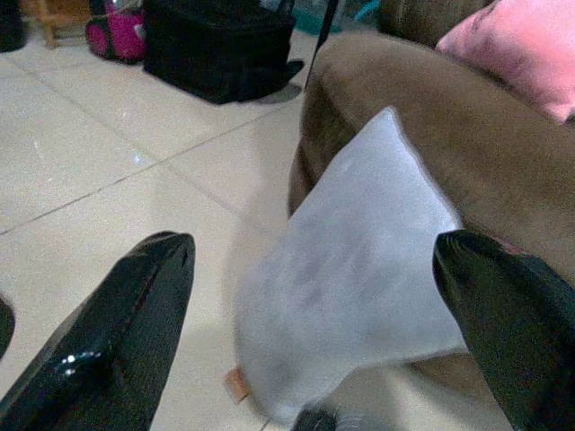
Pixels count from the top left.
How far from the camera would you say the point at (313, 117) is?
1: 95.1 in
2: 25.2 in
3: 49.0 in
2
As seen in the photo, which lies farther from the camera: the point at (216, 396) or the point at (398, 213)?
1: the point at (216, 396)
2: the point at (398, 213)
1
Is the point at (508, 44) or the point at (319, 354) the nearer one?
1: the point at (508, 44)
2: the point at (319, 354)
2
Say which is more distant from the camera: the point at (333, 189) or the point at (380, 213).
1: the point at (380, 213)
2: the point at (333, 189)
2
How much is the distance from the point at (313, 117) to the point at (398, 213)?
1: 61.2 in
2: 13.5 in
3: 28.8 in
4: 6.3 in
2
